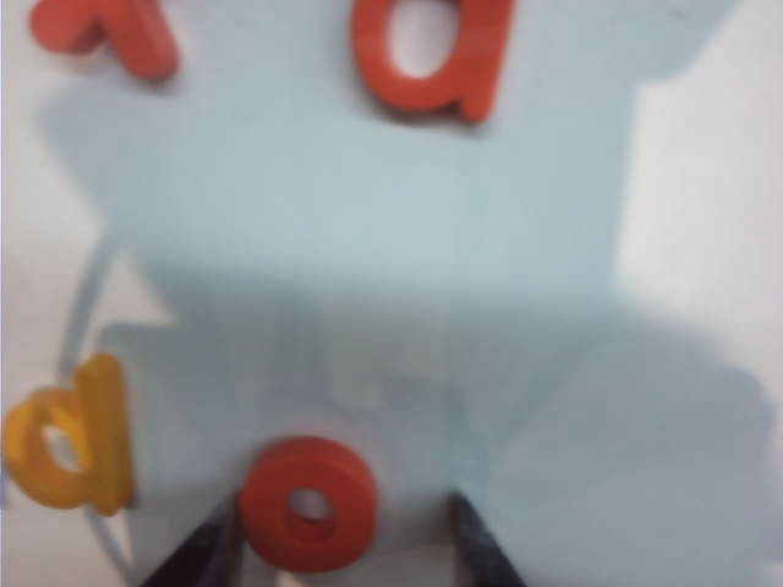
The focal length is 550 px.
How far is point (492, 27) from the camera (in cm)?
7.2
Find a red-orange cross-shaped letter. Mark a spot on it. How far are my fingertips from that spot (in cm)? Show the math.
Where the fingertips would meet: pixel (346, 508), depth ~ 9.6 cm
Red-orange cross-shaped letter: pixel (66, 25), depth ~ 7.9 cm
Ahead = object depth - fingertip depth = 7.9 - 9.6 = -1.7 cm
Right of the fingertips ~ -3.8 cm
Down from the fingertips ~ -7.5 cm
Distance = sqrt(ahead**2 + right**2 + down**2) = sqrt((-1.7)**2 + (-3.8)**2 + (-7.5)**2) = 8.6 cm
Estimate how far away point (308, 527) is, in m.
0.10
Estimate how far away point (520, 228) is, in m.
0.08
